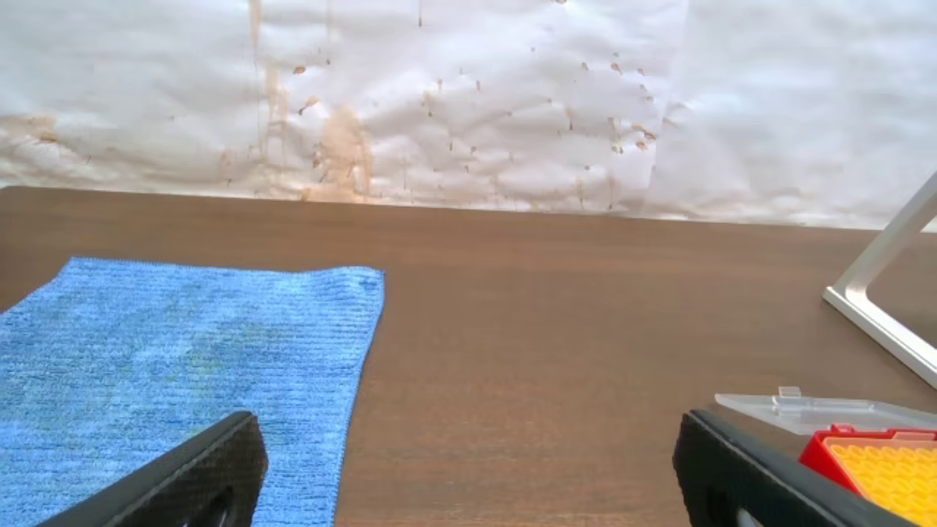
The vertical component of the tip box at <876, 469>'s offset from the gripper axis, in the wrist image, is 11.9 centimetres down.
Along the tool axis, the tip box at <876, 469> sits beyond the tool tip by 10.5 centimetres.
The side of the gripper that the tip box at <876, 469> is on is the right.
